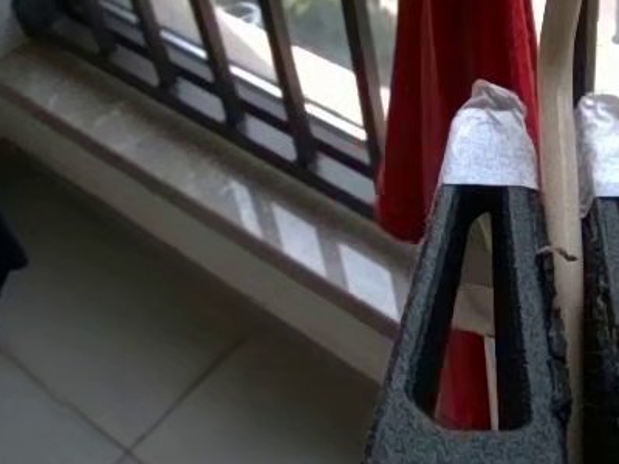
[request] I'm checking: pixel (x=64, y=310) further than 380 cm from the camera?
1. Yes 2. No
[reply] 2
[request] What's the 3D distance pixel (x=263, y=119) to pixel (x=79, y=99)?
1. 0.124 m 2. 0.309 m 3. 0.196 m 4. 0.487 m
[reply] 2
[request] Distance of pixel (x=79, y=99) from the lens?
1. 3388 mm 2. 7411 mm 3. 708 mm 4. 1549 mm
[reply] 4
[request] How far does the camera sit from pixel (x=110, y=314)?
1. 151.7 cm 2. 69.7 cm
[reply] 1
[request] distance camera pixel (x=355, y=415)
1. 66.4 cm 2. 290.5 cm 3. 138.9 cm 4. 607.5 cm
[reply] 3
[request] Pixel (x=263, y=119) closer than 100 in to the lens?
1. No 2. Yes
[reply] 2
